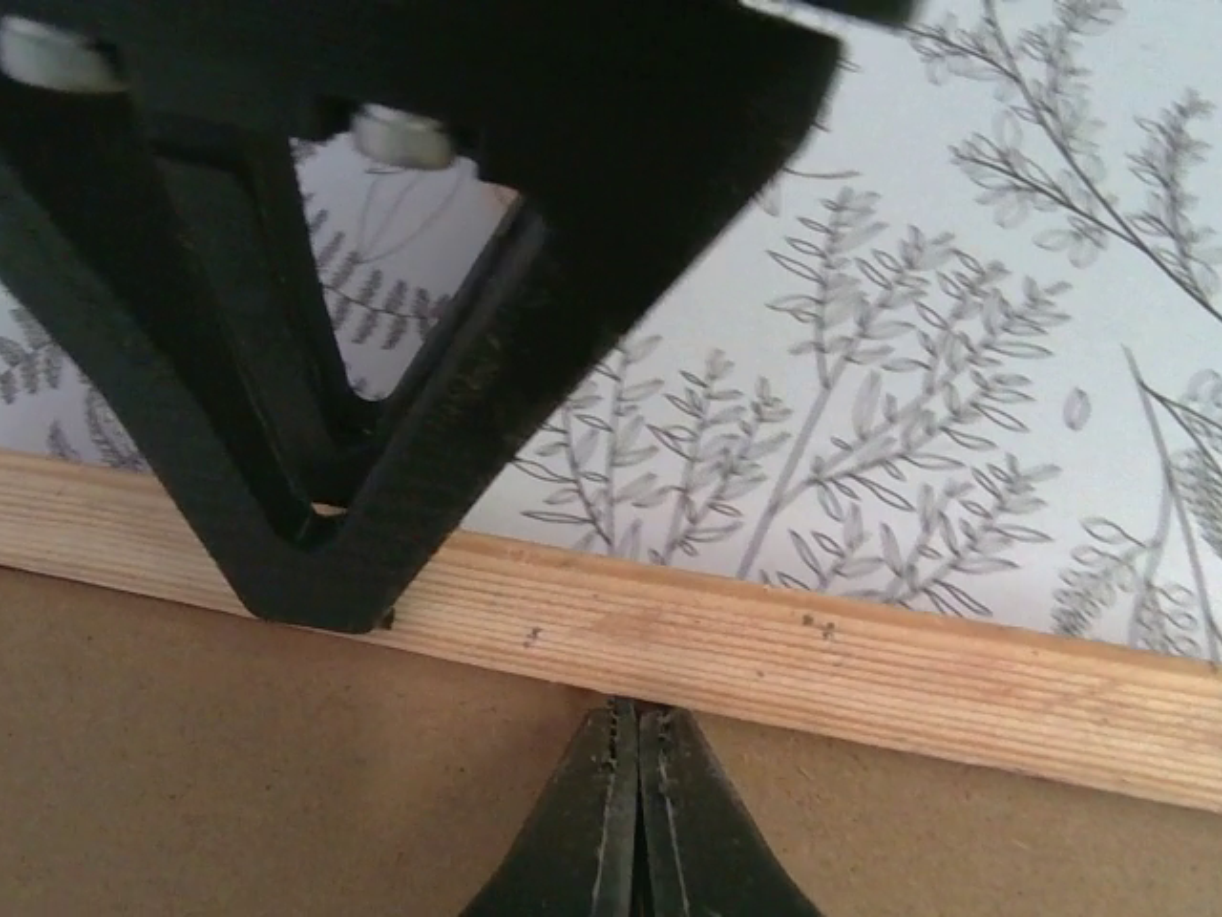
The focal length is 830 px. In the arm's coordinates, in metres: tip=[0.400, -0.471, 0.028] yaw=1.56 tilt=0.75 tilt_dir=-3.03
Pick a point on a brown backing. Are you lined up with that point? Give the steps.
Brown backing: at (115, 753)
Spot straight below the gripper: (649, 751)
Offset right in the picture ≈ -0.073 m
Offset up in the picture ≈ -0.001 m
Picture right, in the arm's axes = (cos(yaw), sin(yaw)) = (cos(1.56), sin(1.56)) = (0.011, 1.000)
Picture up, in the arm's axes = (-sin(yaw), cos(yaw)) = (-1.000, 0.011)
Move = offset right × picture right + offset up × picture up = -0.073 × (0.011, 1.000) + (-0.001) × (-1.000, 0.011) = (0.000, -0.073) m
Goal = tip + move = (0.400, -0.471) + (0.000, -0.073) = (0.400, -0.544) m
Distance to move = √(0.000² + (-0.073)²) = 0.073 m
Lined up (within 0.02 m)? 0.073 ≥ 0.02, so no
